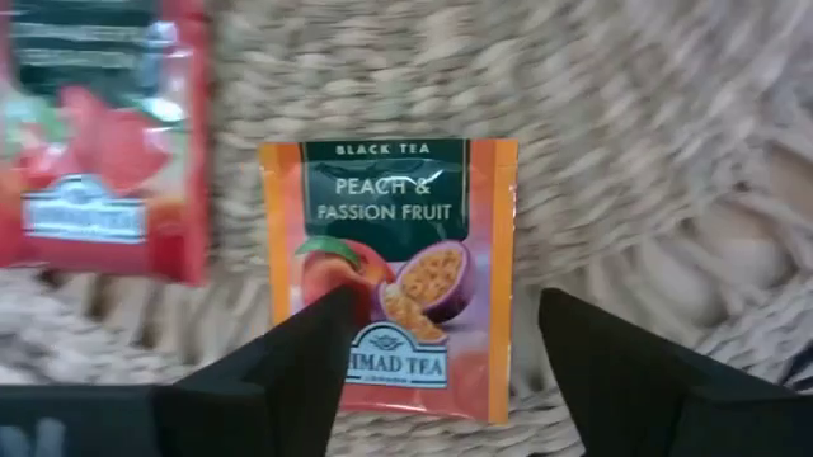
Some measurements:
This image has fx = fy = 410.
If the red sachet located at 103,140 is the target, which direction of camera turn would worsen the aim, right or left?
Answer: Right
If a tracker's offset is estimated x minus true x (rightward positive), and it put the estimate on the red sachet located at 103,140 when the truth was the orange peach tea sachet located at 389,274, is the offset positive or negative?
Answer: Negative
